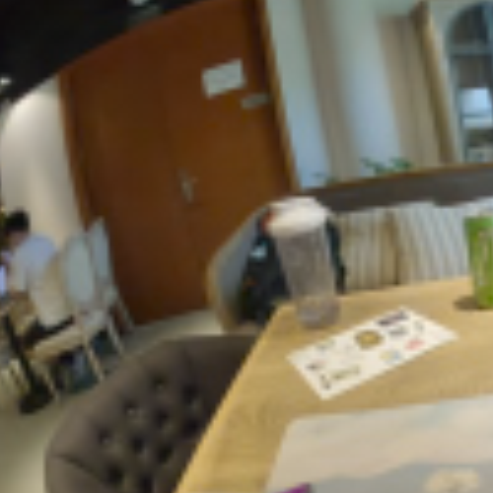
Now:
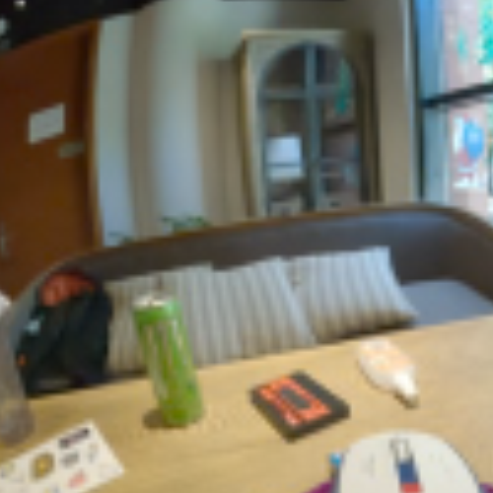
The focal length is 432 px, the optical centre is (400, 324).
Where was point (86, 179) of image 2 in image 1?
[275, 128]
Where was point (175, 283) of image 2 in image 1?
[405, 216]
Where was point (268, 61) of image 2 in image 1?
[450, 19]
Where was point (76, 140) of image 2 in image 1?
[260, 92]
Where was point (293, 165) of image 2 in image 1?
[484, 114]
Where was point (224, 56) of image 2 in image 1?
[402, 14]
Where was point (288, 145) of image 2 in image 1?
[479, 96]
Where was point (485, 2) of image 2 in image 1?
out of view
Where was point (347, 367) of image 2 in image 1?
out of view
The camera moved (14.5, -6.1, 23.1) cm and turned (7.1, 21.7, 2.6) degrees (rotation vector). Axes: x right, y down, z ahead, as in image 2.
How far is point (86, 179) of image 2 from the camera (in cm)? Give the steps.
Match in image 1: (275, 128)
Lens distortion: too large to triangulate
Depth: about 224.3 cm
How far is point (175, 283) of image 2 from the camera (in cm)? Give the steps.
Match in image 1: (405, 216)
Lens distortion: too large to triangulate
Depth: about 125.1 cm
